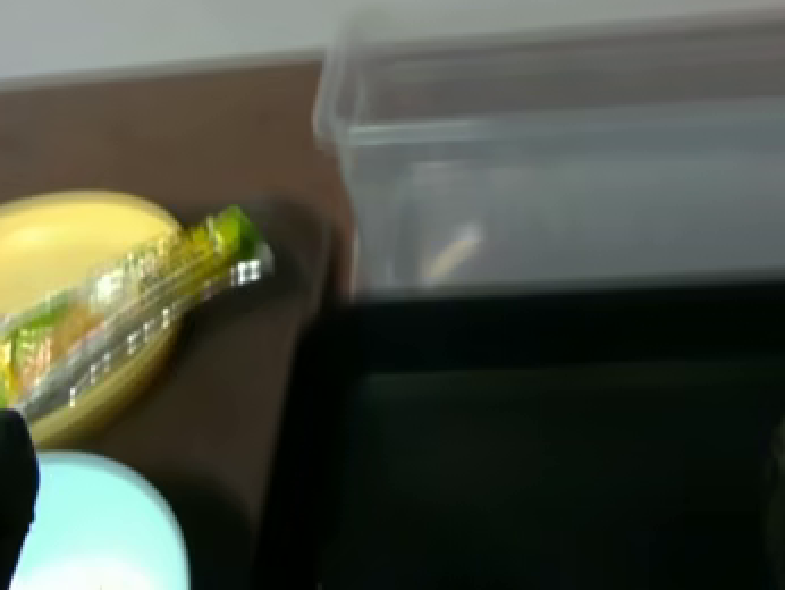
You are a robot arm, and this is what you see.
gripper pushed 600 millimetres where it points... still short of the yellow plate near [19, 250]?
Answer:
no
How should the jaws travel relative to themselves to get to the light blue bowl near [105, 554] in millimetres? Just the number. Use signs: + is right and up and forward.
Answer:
[-93, -130, +98]
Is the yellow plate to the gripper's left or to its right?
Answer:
left
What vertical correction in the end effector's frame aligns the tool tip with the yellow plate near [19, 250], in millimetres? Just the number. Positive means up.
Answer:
-119
